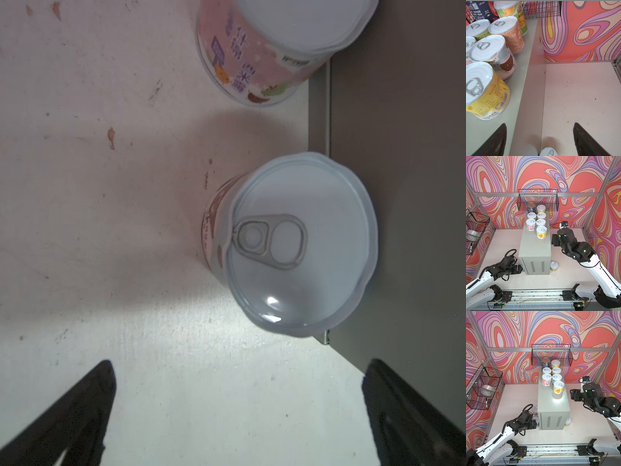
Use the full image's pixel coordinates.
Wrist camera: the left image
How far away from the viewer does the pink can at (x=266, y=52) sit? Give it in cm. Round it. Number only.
11
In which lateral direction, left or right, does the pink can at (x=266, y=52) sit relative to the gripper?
right
